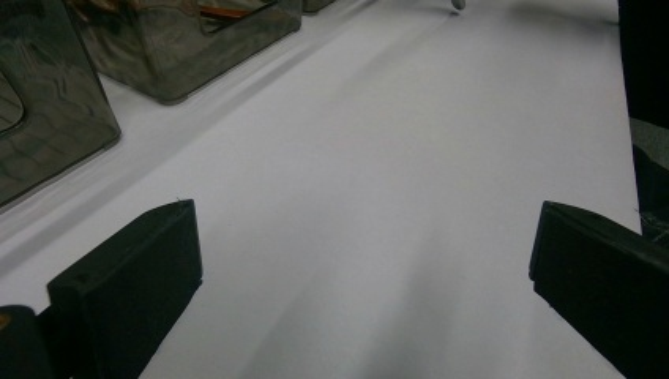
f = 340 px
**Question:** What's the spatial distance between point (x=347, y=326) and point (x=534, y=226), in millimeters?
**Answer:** 111 millimeters

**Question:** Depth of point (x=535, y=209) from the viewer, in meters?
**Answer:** 0.183 meters

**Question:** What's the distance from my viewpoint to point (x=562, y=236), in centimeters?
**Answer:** 7.7 centimeters

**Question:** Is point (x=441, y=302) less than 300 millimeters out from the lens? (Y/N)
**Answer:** Y

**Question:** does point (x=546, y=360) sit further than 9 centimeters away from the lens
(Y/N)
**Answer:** Y

